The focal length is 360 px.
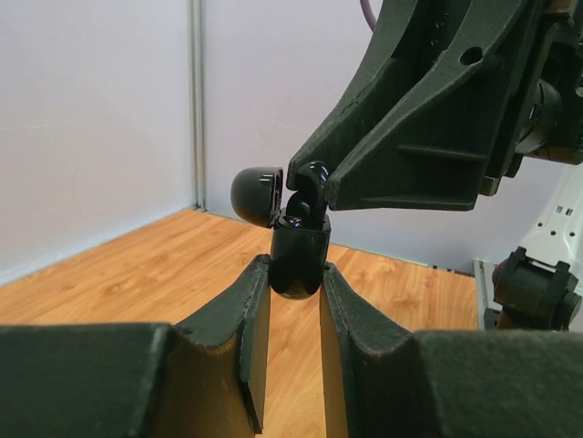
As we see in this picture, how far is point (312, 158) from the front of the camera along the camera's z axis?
144 mm

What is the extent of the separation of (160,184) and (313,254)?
845mm

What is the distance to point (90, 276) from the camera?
1.992 ft

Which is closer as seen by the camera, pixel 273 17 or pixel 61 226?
pixel 61 226

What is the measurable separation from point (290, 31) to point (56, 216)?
2.011ft

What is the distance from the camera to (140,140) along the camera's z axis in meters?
0.796

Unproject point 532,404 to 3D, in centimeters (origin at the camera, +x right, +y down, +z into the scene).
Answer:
(2.0, 1.5, 2.9)

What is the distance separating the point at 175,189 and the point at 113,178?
0.655ft

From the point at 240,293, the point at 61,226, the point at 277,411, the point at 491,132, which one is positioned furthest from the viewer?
the point at 61,226

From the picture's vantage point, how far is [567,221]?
41.5cm

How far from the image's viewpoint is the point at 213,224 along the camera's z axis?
857mm

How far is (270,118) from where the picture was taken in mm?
874

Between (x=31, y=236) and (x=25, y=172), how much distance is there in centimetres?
11.4

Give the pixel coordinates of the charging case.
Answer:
(301, 260)

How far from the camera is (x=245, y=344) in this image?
76 mm

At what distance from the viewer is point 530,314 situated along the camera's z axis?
43.1 cm

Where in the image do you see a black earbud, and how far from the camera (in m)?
(305, 195), 0.134 m

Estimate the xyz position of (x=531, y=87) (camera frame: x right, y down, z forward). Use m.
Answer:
(0.104, -0.060, 0.157)

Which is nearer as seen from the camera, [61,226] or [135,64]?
[61,226]
